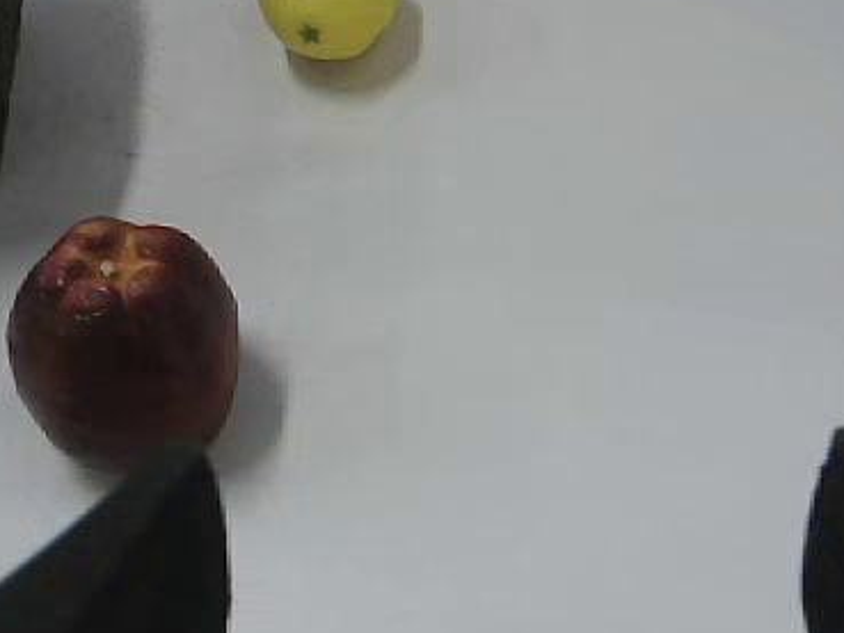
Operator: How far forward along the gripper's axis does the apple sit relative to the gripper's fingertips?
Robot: 7.6 inches
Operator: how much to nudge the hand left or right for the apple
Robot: 4.4 inches left
